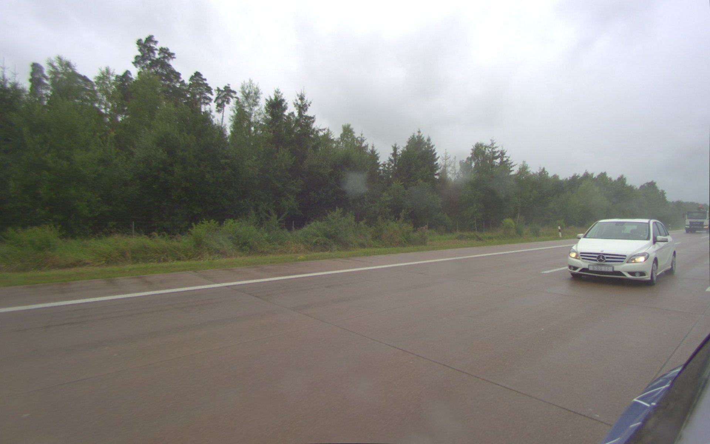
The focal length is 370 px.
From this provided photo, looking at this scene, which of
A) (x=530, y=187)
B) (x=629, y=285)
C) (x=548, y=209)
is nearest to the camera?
(x=629, y=285)

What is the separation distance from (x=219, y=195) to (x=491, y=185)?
32.9 metres

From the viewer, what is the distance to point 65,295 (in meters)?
7.05

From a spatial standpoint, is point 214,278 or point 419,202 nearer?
point 214,278

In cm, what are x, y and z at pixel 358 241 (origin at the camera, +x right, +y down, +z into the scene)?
(57, 160, 2533)

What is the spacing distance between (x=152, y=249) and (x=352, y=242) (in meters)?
12.1

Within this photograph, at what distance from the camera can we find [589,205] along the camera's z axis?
69991 millimetres

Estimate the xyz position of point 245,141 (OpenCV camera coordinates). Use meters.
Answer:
(-7.46, -5.19, 26.07)

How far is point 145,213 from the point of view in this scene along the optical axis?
26.6 m

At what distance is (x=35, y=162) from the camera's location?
17.8m

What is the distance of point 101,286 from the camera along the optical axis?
7.97 m

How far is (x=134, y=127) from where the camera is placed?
2951 cm

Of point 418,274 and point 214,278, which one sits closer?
point 214,278

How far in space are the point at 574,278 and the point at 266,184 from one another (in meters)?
23.2

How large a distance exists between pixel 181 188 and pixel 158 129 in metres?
4.38

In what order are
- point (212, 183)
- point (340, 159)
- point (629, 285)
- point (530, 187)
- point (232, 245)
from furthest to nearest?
point (530, 187) > point (340, 159) > point (212, 183) > point (232, 245) > point (629, 285)

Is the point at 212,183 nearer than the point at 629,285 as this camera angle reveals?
No

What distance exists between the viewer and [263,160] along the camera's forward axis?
26.5 meters

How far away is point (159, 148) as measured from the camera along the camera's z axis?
2262cm

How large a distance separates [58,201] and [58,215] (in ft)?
6.10

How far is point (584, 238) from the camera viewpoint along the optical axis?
9961 millimetres

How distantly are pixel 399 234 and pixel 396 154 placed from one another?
53.9ft

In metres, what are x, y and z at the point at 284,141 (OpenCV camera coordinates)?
(-5.27, -5.90, 29.44)
